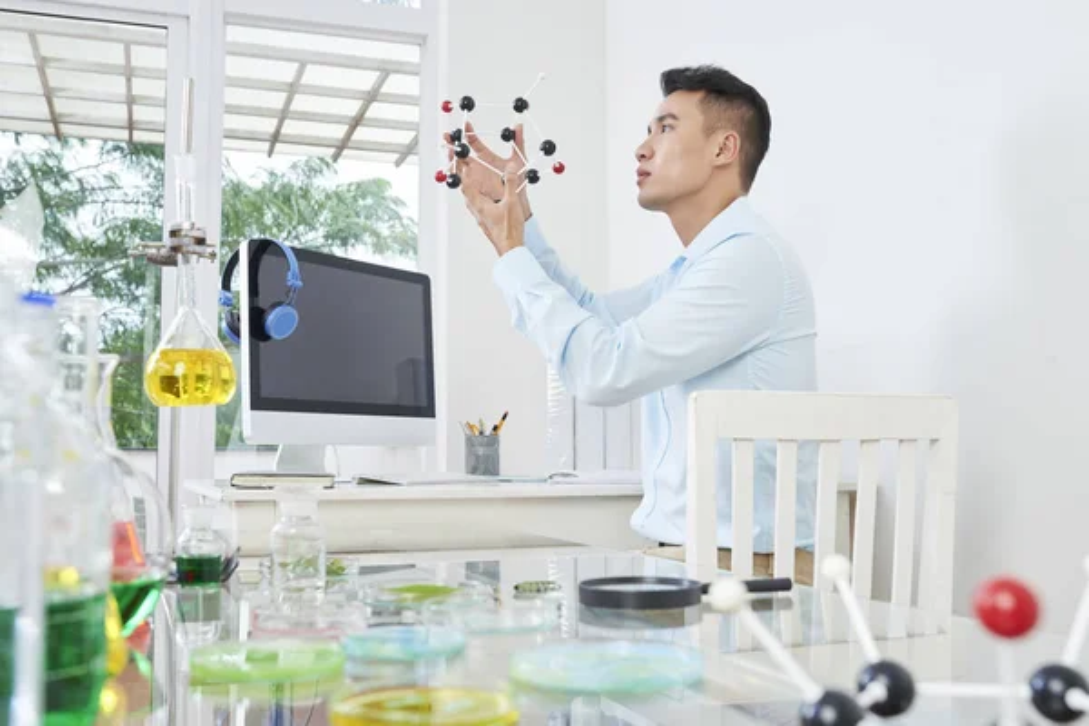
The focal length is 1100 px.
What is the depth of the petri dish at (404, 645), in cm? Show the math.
Endpoints: (341, 643), (465, 643)
Actual size ≈ 6.8 cm
Apparent size = 465 − 341 = 124 px
Depth = focal length × actual size / apparent size = 1100 × 6.8 / 124 = 60.3 cm
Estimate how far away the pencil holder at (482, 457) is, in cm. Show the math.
Endpoints: (482, 434), (482, 476)
Actual size ≈ 9.7 cm
Apparent size = 476 − 434 = 42 px
Depth = focal length × actual size / apparent size = 1100 × 9.7 / 42 = 254.0 cm
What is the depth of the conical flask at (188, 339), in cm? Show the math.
Endpoints: (190, 260), (190, 407)
Actual size ≈ 13.1 cm
Apparent size = 407 − 260 = 147 px
Depth = focal length × actual size / apparent size = 1100 × 13.1 / 147 = 98.0 cm
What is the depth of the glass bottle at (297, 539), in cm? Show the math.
Endpoints: (299, 486), (298, 607)
Actual size ≈ 10.9 cm
Apparent size = √((299 − 298)² + (607 − 486)²) = 121 px
Depth = focal length × actual size / apparent size = 1100 × 10.9 / 121 = 99.1 cm
